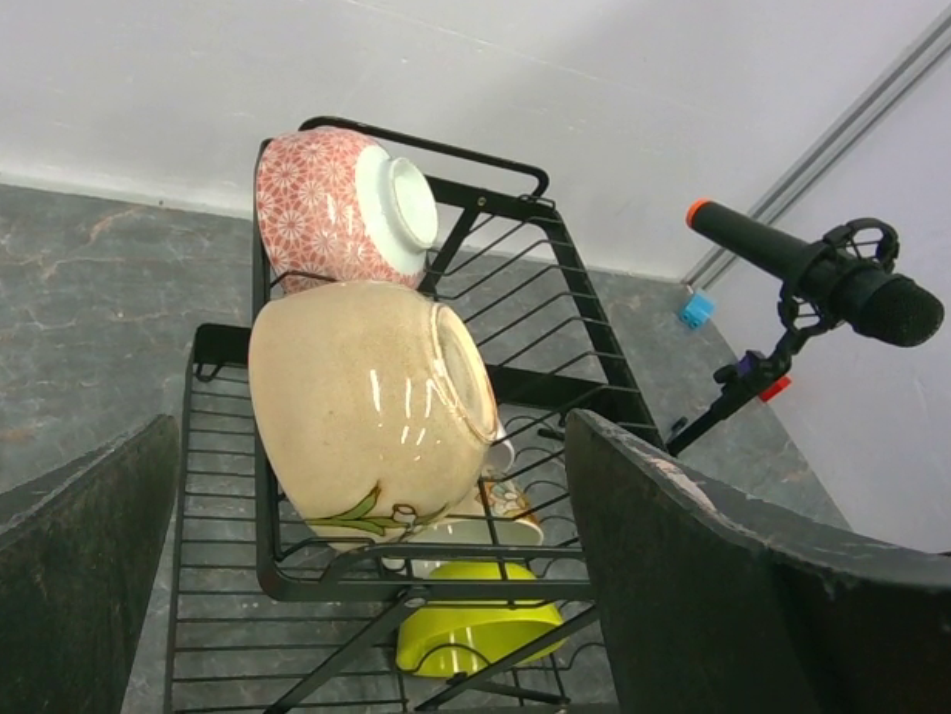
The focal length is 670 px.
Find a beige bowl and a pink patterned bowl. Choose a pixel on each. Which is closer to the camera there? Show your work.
Beige bowl: pixel (369, 385), depth ~ 23.4 cm
Pink patterned bowl: pixel (346, 212), depth ~ 31.7 cm
Depths: 23.4 < 31.7
Closer to the camera: beige bowl
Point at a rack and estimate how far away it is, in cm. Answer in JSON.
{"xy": [324, 666], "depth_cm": 30.6}
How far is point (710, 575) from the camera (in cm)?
8.4
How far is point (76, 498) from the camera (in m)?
0.098
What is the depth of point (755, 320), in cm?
93.2
